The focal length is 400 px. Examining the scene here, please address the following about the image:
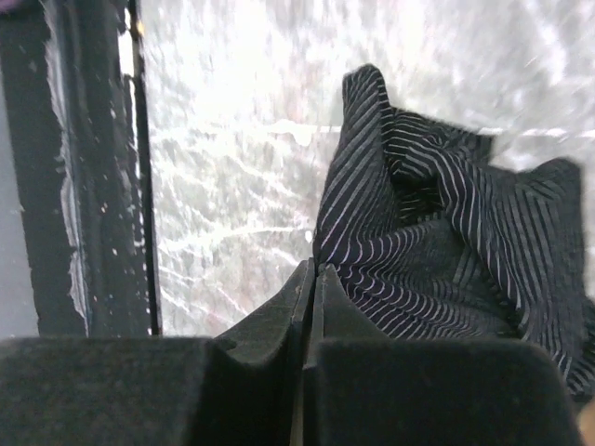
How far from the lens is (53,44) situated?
1.109 ft

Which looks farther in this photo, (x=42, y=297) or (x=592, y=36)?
(x=42, y=297)

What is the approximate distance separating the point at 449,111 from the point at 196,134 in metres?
0.197

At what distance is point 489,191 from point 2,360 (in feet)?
0.828

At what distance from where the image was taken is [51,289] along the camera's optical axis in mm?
386

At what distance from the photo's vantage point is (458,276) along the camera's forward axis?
0.793ft

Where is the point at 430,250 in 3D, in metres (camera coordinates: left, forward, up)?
(-0.080, 0.236, -0.016)

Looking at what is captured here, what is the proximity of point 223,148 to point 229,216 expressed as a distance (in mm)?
55

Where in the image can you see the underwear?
[451, 252]

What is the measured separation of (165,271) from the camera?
0.362 meters

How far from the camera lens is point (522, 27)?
0.262 m

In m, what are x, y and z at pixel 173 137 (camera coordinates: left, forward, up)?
(0.100, 0.337, 0.069)

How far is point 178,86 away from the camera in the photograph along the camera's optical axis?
32.7cm

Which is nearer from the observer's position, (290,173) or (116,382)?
(116,382)

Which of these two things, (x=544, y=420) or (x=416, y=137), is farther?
(x=416, y=137)

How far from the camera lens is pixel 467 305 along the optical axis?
239 millimetres

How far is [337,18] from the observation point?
0.289m

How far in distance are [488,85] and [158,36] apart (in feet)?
0.830
